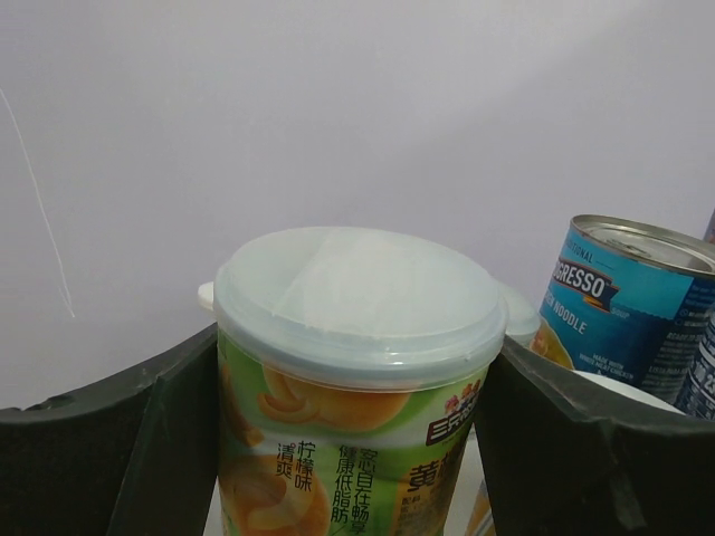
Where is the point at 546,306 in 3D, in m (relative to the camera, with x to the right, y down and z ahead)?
(0.107, 0.019, 0.249)

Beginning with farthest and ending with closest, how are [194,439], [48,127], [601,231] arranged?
[48,127]
[601,231]
[194,439]

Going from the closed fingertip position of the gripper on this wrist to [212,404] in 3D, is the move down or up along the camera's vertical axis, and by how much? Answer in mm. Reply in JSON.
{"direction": "down", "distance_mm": 18}

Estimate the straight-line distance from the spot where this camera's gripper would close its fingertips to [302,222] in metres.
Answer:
0.265

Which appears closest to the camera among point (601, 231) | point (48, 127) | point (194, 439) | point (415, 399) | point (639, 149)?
point (415, 399)

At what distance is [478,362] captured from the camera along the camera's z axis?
0.313 ft

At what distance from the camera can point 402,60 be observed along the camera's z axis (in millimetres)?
365

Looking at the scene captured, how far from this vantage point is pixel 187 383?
0.337ft

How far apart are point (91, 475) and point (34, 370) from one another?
1.413ft

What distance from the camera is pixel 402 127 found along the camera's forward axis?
1.268 ft

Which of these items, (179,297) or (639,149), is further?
(639,149)

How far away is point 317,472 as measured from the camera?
0.312 feet

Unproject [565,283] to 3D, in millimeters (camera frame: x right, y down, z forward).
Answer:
(110, 5, 232)

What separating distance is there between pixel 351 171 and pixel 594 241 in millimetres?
230

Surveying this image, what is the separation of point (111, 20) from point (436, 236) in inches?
12.67

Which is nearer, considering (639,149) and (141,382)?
(141,382)

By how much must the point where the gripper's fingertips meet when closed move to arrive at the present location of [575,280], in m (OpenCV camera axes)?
(0.116, -0.015, 0.076)

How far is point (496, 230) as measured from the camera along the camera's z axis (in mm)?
447

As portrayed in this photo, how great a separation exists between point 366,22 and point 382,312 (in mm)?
332

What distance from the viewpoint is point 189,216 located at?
0.378 meters

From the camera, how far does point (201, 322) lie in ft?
1.366

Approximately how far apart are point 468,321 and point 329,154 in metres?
0.312

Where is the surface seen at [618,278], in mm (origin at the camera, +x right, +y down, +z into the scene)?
(124, 2, 207)

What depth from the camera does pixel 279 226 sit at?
0.398m

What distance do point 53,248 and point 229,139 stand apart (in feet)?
0.582

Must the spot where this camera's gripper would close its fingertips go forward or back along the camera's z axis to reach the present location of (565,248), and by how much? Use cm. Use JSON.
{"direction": "forward", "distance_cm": 8.8}

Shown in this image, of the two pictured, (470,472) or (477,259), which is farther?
(477,259)
